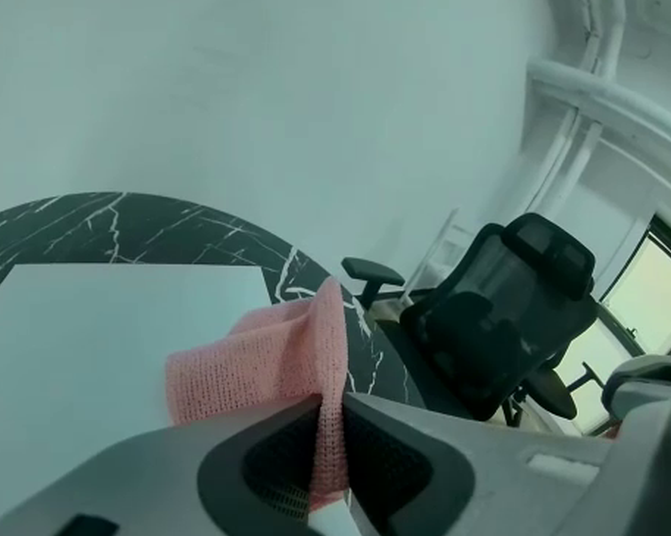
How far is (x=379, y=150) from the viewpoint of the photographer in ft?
2.888

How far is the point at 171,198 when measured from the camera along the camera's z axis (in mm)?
384

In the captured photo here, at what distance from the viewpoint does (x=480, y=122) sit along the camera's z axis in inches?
40.85

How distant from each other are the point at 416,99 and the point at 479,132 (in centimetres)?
57.8

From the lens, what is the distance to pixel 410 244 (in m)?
1.390

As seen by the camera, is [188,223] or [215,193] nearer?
[188,223]

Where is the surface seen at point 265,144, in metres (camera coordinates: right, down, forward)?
(-0.227, -0.406, 0.658)

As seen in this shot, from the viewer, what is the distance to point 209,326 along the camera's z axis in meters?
0.138

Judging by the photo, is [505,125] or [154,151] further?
[505,125]

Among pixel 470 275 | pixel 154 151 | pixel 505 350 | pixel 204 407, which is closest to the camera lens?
pixel 204 407

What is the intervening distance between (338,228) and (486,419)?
96.4cm

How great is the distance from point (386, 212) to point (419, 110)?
19.86 inches

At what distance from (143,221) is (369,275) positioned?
0.520 m

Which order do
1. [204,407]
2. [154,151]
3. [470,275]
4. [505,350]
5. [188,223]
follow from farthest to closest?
[470,275] → [505,350] → [154,151] → [188,223] → [204,407]

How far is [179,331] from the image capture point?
4.95 inches

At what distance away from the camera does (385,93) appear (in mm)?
731

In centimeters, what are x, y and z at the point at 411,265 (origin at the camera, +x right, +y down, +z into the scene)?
(54.3, -2.3, 153.2)

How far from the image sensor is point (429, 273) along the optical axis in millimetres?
1638

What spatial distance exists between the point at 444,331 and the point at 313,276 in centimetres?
62.0

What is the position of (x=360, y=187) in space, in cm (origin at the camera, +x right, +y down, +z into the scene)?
(11.0, -35.8, 94.9)

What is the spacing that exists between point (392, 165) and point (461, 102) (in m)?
0.536

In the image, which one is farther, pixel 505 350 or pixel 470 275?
pixel 470 275

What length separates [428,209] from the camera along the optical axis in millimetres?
1263
